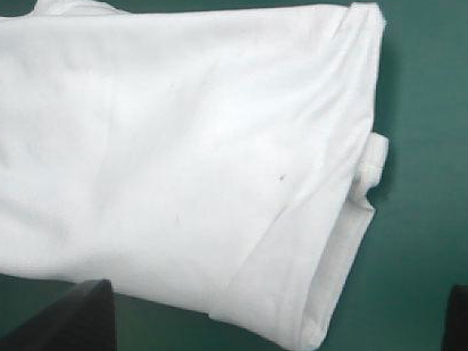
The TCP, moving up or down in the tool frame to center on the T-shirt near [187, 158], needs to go 0.8 inches down.
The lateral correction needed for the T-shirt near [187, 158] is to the left.
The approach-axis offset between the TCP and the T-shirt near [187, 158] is 6.6 inches.
